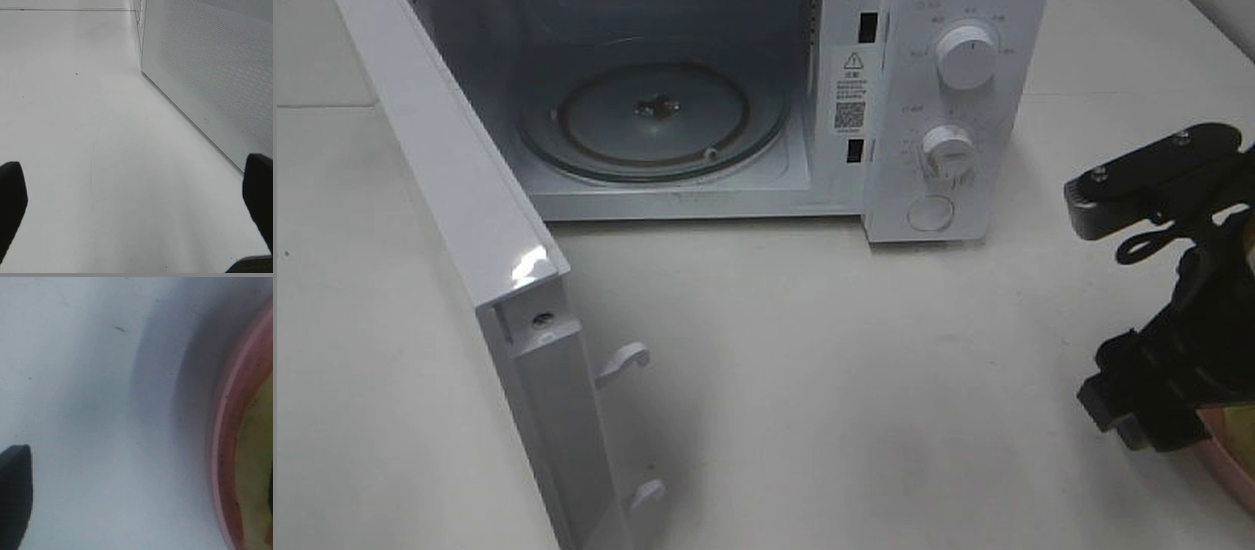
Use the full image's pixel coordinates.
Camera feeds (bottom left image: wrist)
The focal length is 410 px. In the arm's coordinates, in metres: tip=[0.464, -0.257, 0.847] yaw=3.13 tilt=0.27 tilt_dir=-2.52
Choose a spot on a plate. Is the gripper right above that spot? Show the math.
Plate: pixel (250, 359)
Going straight down, the gripper lands at: (108, 391)
Gap right in the picture ≈ 0.072 m
Gap up in the picture ≈ 0.017 m
Picture right, in the arm's axes = (cos(yaw), sin(yaw)) = (cos(3.13), sin(3.13)) = (-1.000, 0.012)
Picture up, in the arm's axes = (-sin(yaw), cos(yaw)) = (-0.012, -1.000)
Move = gap right × picture right + gap up × picture up = 0.072 × (-1.000, 0.012) + 0.017 × (-0.012, -1.000) = (-0.072, -0.016) m
Goal = tip + move = (0.464, -0.257) + (-0.072, -0.016) = (0.392, -0.273) m
Length of the move = √((-0.072)² + (-0.016)²) = 0.074 m
Lined up (within 0.02 m)? 0.074 ≥ 0.02, so no
